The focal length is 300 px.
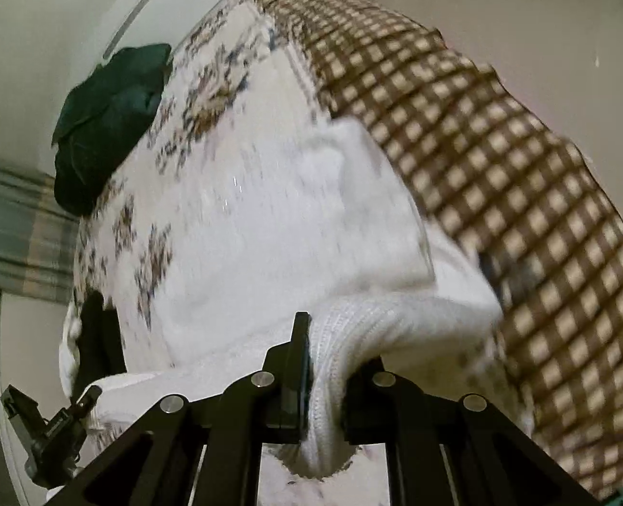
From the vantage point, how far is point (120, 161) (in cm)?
104.4

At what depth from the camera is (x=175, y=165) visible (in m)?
0.66

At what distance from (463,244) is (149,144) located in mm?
1041

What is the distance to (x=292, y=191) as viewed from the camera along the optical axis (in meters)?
0.36

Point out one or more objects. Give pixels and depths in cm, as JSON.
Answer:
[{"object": "sweater", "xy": [286, 226], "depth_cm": 35.3}, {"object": "brown checked blanket", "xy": [516, 169], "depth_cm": 21.7}]

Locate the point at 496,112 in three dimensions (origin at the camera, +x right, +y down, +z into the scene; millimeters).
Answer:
(189, -144, 234)

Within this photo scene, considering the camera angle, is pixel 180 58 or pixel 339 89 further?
pixel 180 58

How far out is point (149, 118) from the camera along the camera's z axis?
95.9cm

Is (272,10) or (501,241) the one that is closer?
(501,241)

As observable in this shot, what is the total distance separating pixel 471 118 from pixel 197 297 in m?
0.45

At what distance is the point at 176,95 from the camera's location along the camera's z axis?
0.86 metres

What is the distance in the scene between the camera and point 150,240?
65.5cm

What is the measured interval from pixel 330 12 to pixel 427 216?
0.47 metres

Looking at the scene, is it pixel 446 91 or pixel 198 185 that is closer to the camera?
pixel 446 91

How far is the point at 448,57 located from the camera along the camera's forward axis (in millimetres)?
270

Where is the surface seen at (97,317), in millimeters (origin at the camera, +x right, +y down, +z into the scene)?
(-654, 200, 712)

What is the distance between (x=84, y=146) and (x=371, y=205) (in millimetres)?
1256

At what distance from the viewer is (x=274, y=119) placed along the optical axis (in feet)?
1.41
